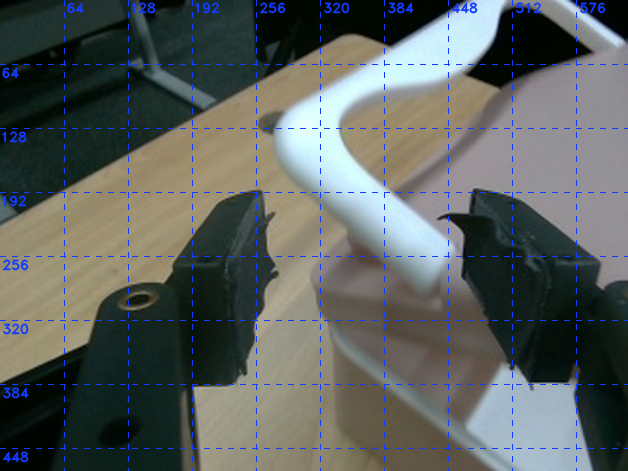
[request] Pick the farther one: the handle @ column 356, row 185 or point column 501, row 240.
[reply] the handle @ column 356, row 185
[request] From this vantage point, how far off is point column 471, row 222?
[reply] 0.099 m
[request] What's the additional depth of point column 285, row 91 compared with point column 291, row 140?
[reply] 0.426 m
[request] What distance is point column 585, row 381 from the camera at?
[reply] 0.072 m
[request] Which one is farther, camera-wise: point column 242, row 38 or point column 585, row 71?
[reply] point column 242, row 38
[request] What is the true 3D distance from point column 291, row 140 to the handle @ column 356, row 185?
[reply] 0.025 m
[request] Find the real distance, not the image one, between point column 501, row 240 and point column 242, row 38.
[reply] 2.204 m
